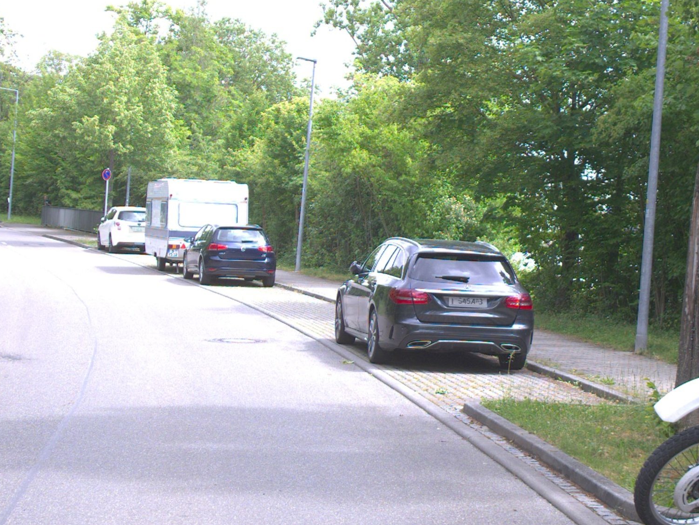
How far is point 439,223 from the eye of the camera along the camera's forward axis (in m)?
36.4

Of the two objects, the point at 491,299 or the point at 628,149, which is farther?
the point at 628,149

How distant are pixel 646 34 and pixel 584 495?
16332 mm

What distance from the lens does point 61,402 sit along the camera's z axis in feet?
46.5

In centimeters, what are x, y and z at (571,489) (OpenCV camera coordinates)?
(134, 136, 964)

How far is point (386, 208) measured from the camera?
41459mm

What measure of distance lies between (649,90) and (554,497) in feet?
45.9

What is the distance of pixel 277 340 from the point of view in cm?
2198

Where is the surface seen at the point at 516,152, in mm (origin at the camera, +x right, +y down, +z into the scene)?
(2856, -1871, 27390)

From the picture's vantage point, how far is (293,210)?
51285 millimetres

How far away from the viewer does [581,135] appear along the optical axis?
25624 mm

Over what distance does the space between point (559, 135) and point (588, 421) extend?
13.9m

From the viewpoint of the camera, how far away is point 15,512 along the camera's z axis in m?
8.76

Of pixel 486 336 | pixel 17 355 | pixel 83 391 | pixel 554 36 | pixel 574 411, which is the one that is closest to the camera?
pixel 574 411

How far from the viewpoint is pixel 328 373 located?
57.1 ft

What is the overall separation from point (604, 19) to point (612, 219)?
354 centimetres

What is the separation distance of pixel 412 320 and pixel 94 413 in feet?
16.4

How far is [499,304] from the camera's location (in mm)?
17552

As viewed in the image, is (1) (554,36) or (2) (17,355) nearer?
(2) (17,355)

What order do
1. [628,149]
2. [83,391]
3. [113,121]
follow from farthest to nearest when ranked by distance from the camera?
[113,121], [628,149], [83,391]

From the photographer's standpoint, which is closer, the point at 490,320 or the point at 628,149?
the point at 490,320

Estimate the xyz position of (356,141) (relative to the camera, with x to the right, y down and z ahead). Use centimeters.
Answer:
(17, -286, 3802)

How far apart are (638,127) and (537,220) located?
23.8 feet
